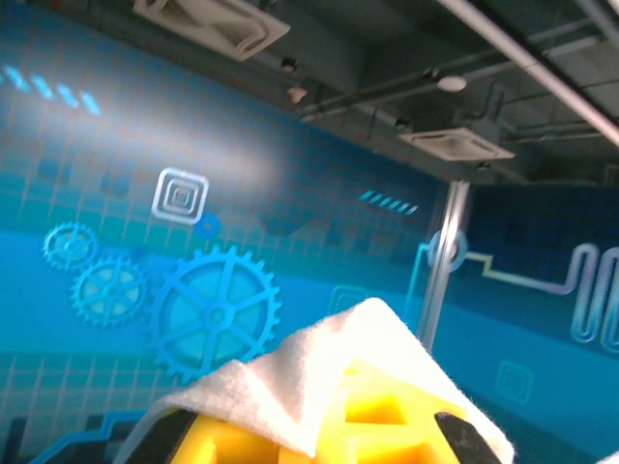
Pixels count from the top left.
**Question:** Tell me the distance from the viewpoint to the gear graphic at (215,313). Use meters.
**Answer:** It's roughly 0.760 m from the lens.

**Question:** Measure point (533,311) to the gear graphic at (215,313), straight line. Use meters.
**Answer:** Close to 0.702 m.

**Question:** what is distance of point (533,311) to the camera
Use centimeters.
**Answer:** Around 84.4 cm.

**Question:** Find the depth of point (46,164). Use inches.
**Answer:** Its depth is about 23.0 in.

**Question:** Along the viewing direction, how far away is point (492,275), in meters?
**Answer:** About 0.942 m.

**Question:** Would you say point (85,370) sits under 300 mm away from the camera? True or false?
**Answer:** False

